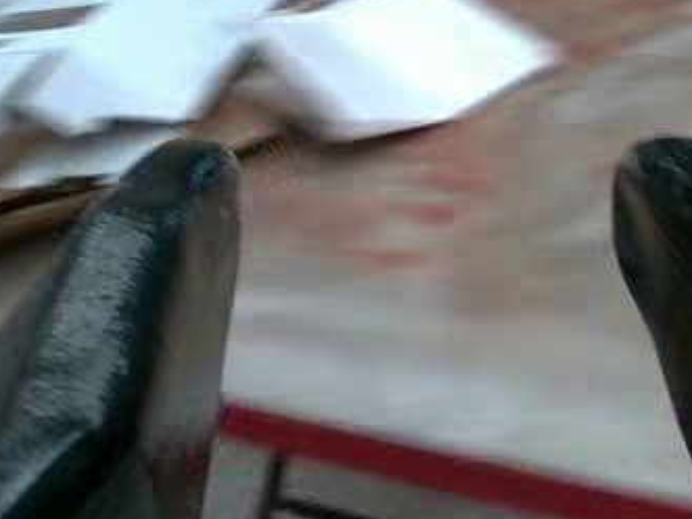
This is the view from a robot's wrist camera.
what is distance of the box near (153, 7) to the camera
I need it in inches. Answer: I'd say 14.7 inches.
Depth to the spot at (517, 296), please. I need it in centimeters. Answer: 23.4 centimeters.
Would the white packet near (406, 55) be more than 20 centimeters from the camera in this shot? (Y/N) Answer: Y
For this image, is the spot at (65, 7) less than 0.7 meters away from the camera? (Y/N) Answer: Y
